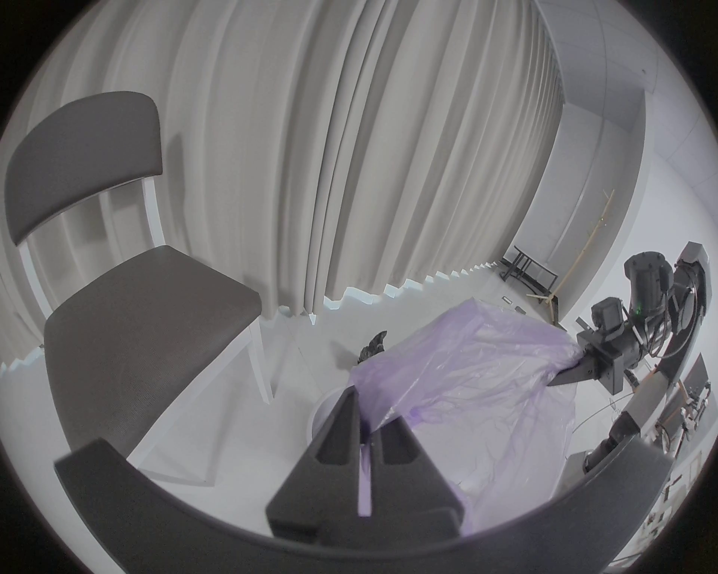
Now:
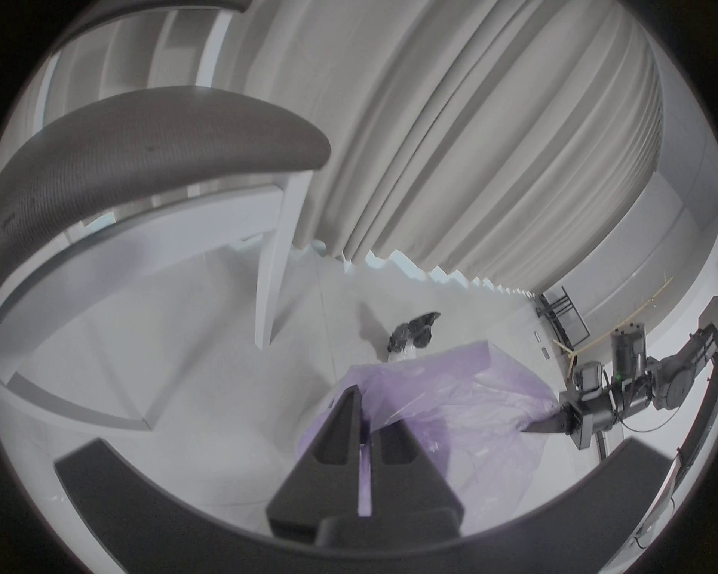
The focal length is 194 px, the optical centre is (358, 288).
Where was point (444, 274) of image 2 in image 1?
[395, 288]
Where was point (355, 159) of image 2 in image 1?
[285, 241]
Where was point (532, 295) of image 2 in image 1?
[492, 264]
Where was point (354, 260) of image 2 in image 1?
[314, 311]
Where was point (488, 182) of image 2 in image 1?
[396, 208]
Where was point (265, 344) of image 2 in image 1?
[270, 399]
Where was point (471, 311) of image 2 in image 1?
[431, 308]
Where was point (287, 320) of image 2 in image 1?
[280, 377]
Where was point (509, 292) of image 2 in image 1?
[467, 273]
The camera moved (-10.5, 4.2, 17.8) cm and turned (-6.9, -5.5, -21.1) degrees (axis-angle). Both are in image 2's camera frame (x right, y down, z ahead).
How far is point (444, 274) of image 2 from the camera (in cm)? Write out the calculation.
Same point in image 1: (395, 288)
Lens distortion: small
Without the rotation = (395, 288) rotated by (6.9, 5.5, 21.1) degrees = (416, 282)
Shift in x = 416 - 444 = -28 px
Pixels from centre = 416 - 358 = 58 px
Depth = (focal length × move right - pixels from centre × move ahead) / shift = (194 × (-10.5) - 58 × 17.8) / (-28) = (-2037 - 1032.4) / (-28) = -3069.4 / (-28) = 109.6 cm
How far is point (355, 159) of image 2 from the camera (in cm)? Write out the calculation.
Same point in image 1: (285, 241)
Lens distortion: too large to triangulate
Depth by eye ≈ 49.2 cm
